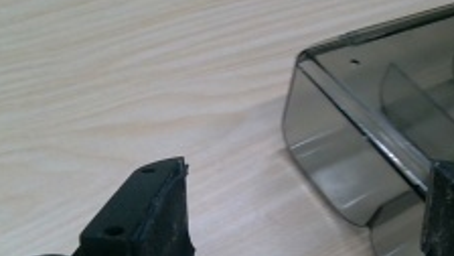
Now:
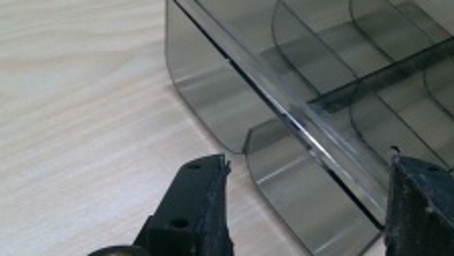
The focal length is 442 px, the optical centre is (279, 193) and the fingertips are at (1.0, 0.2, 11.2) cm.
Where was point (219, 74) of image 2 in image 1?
[338, 136]
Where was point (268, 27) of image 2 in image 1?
[378, 86]
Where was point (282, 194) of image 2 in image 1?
out of view
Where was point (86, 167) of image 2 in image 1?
[209, 237]
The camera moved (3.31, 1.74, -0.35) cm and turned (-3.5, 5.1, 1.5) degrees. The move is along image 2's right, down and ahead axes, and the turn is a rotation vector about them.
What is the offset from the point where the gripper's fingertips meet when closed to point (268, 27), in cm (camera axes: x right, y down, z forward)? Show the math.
Same point in image 1: (378, 86)
Lens distortion: small
With the camera's turn undone = (378, 86) rotated by (3.5, -5.1, -1.5) degrees = (336, 57)
Disparity in x = 336 - 268 = 68 px
Pixels from centre = 336 - 279 = 57 px
Depth = (focal length * move right - pixels from centre * move ahead) / disparity = (442 * 3.31 - 57 * (-0.35)) / 68 = (1463.02 - (-19.95)) / 68 = 1482.97 / 68 = 21.8 cm
Right of the camera = (x - centre x) * depth / focal length = (268 - 279) * 21.8 / 442 = -0.5 cm
Down from the camera = (y - centre y) * depth / focal length = (27 - 193) * 21.8 / 442 = -8.2 cm
From the fingertips = (right, down, depth) - fingertips = (-0.5, -8.2, 21.8) - (1.0, 0.2, 11.2) = (-1.5, -8.4, 10.6) cm
If I closed now, would that point be between the fingertips? no
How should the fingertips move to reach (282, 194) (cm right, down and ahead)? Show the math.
Same point in image 1: out of view, so can't triangulate
Depth by eye: about 16.5 cm
Right of the camera = (x - centre x) * depth / focal length = (282 - 279) * 16.5 / 442 = 0.1 cm
Down from the camera = (y - centre y) * depth / focal length = (194 - 193) * 16.5 / 442 = 0.0 cm
From the fingertips = (right, down, depth) - fingertips = (0.1, 0.0, 16.5) - (1.0, 0.2, 11.2) = (-0.9, -0.2, 5.3) cm
If I closed now, would that point be between the fingertips? no
